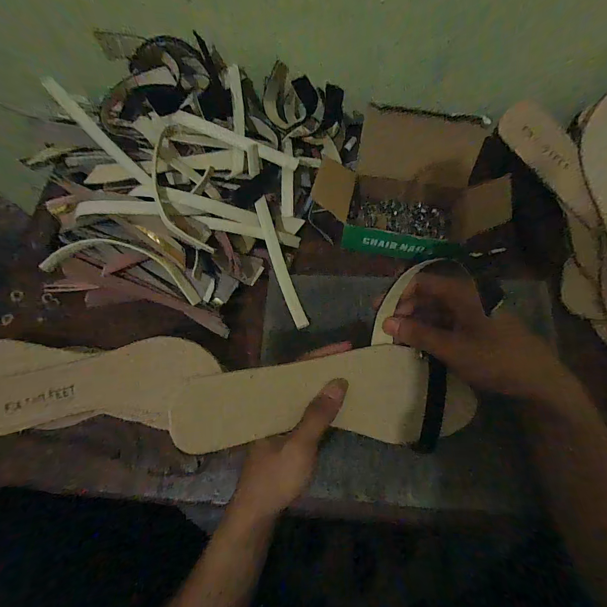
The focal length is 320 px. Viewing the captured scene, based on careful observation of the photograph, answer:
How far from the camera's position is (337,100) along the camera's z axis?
1.052 feet

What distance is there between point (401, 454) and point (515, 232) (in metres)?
0.270

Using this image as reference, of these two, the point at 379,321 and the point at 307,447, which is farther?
the point at 379,321

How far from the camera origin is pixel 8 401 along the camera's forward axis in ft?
0.978

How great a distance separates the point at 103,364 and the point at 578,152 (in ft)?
1.831

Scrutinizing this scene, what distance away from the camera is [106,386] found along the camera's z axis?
13.15 inches

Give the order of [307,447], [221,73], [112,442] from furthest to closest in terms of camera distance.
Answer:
[221,73]
[112,442]
[307,447]

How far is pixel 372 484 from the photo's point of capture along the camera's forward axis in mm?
294

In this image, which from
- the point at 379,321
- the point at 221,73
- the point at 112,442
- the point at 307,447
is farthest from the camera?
the point at 221,73

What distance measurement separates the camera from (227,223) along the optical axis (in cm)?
34.2

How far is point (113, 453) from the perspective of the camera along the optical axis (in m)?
0.319

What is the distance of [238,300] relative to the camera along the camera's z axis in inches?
13.40

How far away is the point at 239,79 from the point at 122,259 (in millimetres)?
237

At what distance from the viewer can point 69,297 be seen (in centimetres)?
36.8

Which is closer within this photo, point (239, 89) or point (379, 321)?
point (379, 321)

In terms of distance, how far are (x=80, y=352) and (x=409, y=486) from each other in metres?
0.348

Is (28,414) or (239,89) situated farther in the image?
(239,89)

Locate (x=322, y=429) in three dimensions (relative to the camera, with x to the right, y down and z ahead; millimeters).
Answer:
(14, 96, 246)

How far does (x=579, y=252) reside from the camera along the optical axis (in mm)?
344

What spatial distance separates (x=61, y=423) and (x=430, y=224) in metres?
0.427

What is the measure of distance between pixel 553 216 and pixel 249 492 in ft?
1.348

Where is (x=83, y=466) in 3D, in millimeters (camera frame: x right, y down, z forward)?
(-208, 154, 308)

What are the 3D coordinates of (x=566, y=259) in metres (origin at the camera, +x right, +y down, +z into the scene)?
(0.282, -0.048, 0.348)
